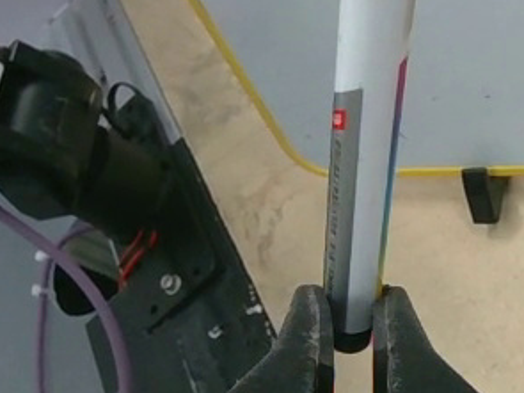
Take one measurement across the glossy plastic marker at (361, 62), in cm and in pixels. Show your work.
Actual size ≈ 1.0 cm
Edges: (336, 59), (406, 68)
Size in the image = √((406 - 336)² + (68 - 59)²) = 71 px
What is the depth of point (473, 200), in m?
0.401
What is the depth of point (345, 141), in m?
0.116
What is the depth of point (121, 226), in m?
0.525
